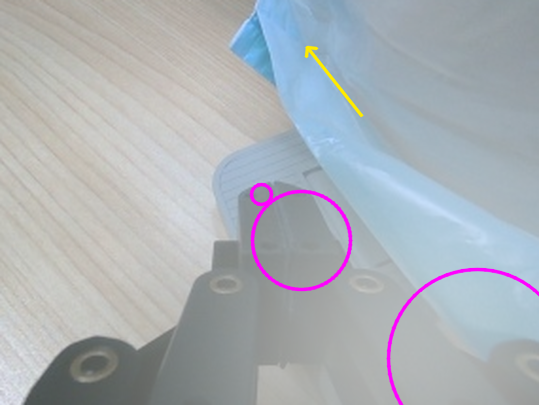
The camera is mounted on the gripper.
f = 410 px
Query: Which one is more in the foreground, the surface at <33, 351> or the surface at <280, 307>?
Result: the surface at <280, 307>
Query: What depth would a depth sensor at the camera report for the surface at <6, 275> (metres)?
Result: approximately 0.112 m
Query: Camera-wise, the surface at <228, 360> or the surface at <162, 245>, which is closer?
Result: the surface at <228, 360>
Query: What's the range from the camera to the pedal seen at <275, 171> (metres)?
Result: approximately 0.116 m
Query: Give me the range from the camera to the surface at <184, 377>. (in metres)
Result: approximately 0.050 m
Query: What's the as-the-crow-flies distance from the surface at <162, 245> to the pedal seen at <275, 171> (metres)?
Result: approximately 0.041 m
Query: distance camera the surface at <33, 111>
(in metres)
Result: approximately 0.146 m
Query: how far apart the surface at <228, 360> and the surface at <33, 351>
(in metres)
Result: approximately 0.077 m
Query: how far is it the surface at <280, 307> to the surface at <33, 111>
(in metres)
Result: approximately 0.126 m
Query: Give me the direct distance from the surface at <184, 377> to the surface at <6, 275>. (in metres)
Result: approximately 0.090 m
